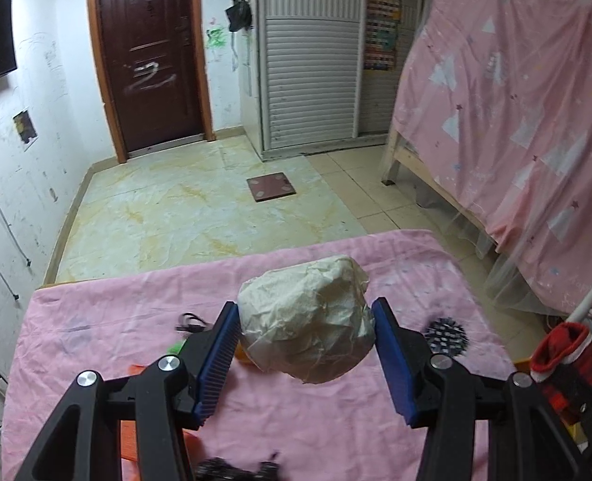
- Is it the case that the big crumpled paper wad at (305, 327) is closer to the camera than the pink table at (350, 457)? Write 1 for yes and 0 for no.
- 1
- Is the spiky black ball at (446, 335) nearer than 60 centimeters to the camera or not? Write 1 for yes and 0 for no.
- 1
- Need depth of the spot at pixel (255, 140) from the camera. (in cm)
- about 210.0 centimeters
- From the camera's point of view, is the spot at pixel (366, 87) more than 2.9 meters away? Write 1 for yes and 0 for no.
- 0
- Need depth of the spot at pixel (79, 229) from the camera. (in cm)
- about 155.2 centimeters
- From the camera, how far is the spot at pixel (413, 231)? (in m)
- about 0.366 meters
